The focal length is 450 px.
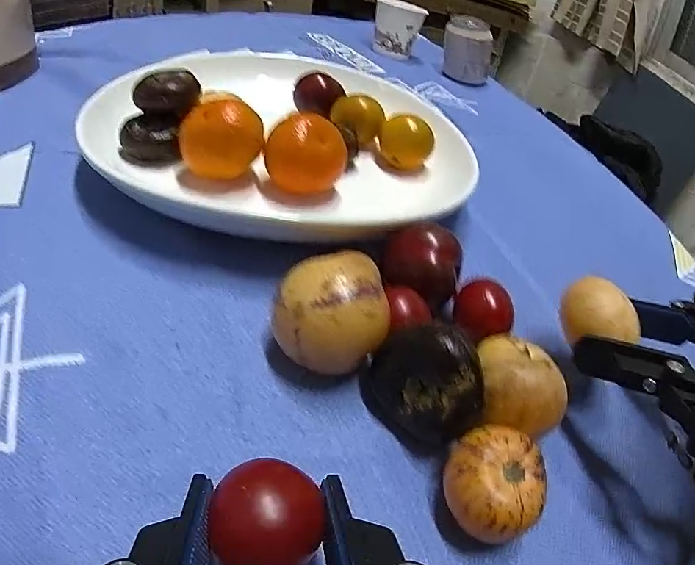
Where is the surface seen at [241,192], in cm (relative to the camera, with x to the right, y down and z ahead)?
(-5.8, -5.2, 24.7)

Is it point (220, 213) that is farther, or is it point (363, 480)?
point (220, 213)

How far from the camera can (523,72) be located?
1.70 metres

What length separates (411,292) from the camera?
7.69 inches

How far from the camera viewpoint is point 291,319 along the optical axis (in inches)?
6.30

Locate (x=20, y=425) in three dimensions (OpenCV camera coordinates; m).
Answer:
(-0.120, 0.048, 0.129)

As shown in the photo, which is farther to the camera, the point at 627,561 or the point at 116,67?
the point at 116,67

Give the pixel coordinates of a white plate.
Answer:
(251,209)

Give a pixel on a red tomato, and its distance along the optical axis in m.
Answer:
[267,519], 0.092 m

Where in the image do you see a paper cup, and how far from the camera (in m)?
(398, 26), 0.561 m

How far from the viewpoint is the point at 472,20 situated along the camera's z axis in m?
0.54

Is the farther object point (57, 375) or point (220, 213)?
point (220, 213)

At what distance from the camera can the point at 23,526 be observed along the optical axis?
0.339 feet

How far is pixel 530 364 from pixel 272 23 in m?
0.67

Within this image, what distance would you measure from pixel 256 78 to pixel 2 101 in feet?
0.86

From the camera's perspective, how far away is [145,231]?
0.719 feet

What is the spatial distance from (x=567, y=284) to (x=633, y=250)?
0.473ft

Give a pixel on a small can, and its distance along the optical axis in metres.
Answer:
[468,49], 0.545 metres

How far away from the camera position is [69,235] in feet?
0.68

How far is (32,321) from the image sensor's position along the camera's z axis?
163 mm

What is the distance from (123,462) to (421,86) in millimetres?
515
